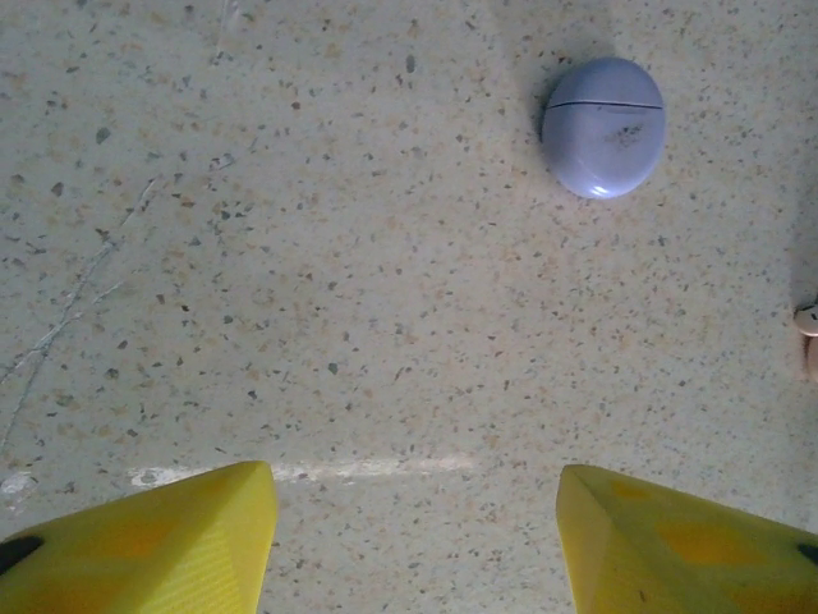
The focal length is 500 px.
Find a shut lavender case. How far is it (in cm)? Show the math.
Pixel: (603, 124)
Edge pixels: (602, 58), (602, 198)
Span in the image = 198 - 58 = 140 px
Real span ≈ 4.8 cm
Distance from the camera = focal length · real span / span in the image = 500 · 4.8 / 140 = 17.1 cm
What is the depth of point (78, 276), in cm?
13.9
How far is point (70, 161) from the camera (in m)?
0.134
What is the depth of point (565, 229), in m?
0.200
